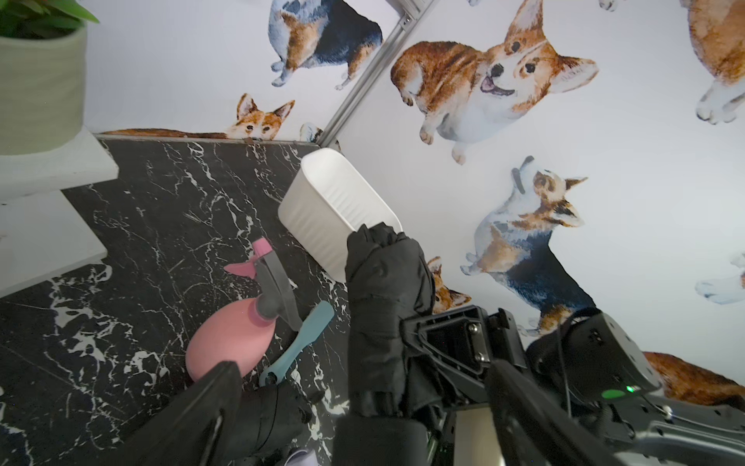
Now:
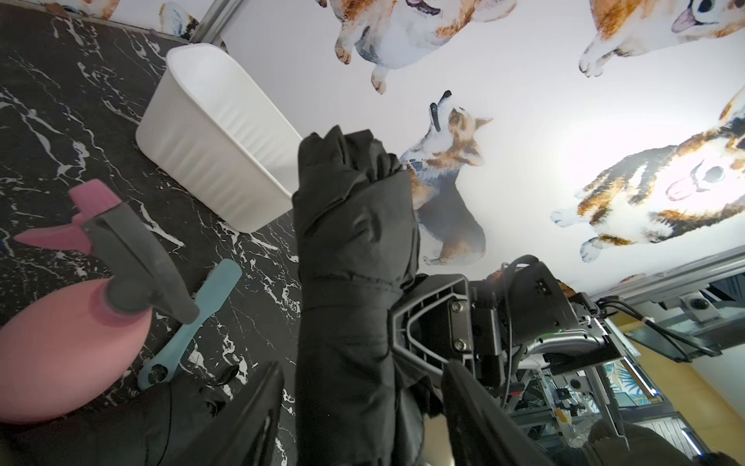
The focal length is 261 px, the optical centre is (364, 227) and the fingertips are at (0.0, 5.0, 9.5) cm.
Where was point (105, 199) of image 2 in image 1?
[266, 248]
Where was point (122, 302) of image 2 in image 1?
[264, 311]
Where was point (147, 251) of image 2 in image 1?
[281, 280]
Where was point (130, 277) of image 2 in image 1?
[270, 295]
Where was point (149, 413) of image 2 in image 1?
[264, 402]
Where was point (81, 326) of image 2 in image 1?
[242, 324]
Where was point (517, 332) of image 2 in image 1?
[580, 385]
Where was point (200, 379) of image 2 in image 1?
[297, 390]
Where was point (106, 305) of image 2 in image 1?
[256, 311]
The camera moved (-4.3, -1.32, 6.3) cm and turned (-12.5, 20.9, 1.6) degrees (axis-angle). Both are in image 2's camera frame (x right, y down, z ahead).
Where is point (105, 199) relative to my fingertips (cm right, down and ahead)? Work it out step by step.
Match in image 1: (266, 248)
Lens distortion: small
With the camera's turn undone = (266, 248) rotated by (12.5, -20.9, -1.6) degrees = (132, 193)
Shift in x = 132 − 105 = 27 px
Pixels from centre = 132 − 364 = -232 px
Depth = (focal length × move right − pixels from centre × move ahead) / shift = (261 × (-4.3) − (-232) × 6.3) / 27 = (-1122.3 − (-1461.6)) / 27 = 339.3 / 27 = 12.6 cm
Right of the camera = (x − centre x) × depth / focal length = (105 − 364) × 12.6 / 261 = -12.5 cm
Down from the camera = (y − centre y) × depth / focal length = (199 − 227) × 12.6 / 261 = -1.4 cm
Offset = (right, down, depth) − fingertips = (-12.5, -1.4, 12.6) − (0.0, 5.0, 9.5) = (-12.5, -6.4, 3.1) cm
Between the fingers? no
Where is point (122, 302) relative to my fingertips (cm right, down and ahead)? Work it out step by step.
Match in image 1: (264, 311)
Lens distortion: small, but non-square pixels can throw off triangulation
Depth by eye ≈ 15.2 cm
Right of the camera ≈ -14.1 cm
Down from the camera ≈ 4.1 cm
Offset = (right, down, depth) − fingertips = (-14.1, 4.1, 15.2) − (0.0, 5.0, 9.5) = (-14.1, -0.9, 5.7) cm
Between the fingers? no
